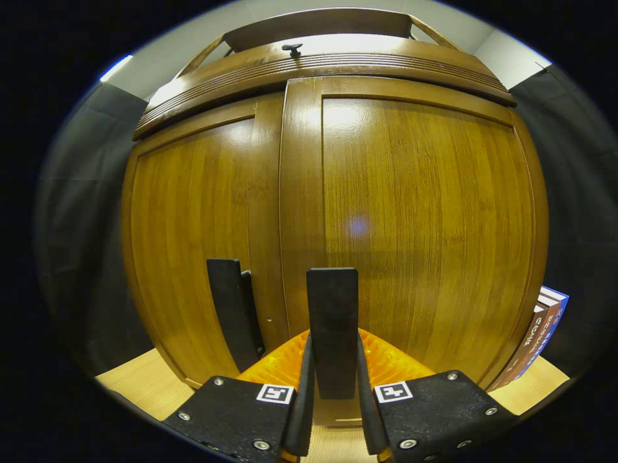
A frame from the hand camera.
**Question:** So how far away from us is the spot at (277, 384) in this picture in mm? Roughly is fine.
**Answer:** 70 mm

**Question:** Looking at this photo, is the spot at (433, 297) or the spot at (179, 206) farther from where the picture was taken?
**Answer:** The spot at (179, 206)

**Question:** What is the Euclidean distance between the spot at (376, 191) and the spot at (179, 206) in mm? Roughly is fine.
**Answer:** 220 mm

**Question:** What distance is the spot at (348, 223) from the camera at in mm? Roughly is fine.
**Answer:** 170 mm

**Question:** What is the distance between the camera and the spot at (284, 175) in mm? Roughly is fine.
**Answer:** 169 mm

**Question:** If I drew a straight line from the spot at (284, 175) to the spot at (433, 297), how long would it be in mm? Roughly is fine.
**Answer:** 187 mm

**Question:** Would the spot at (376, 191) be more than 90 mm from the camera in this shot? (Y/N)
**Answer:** Y

